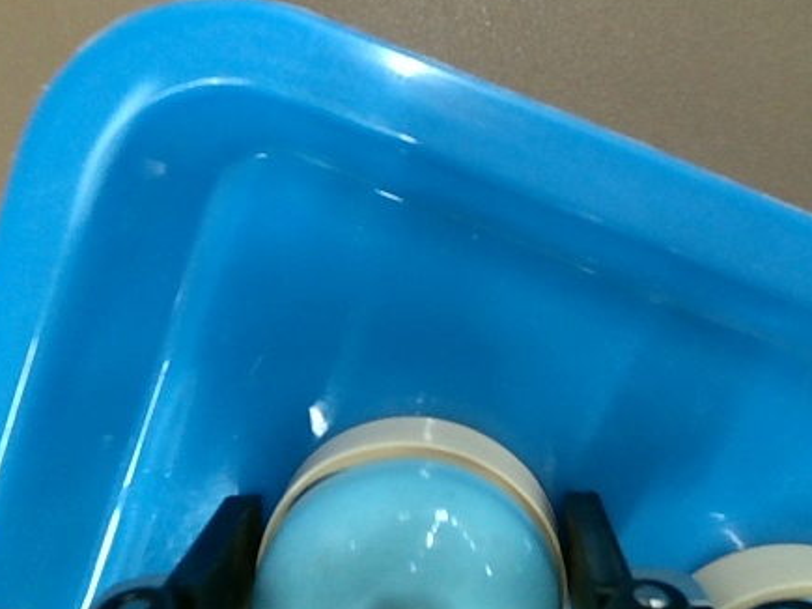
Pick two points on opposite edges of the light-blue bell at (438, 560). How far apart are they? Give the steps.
Actual size: about 5.6 cm
Endpoints: (258, 560), (564, 560)
Size in pixels = 564 - 258 = 306 px
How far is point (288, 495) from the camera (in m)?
0.140
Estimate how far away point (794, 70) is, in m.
0.144
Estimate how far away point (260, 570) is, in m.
0.131
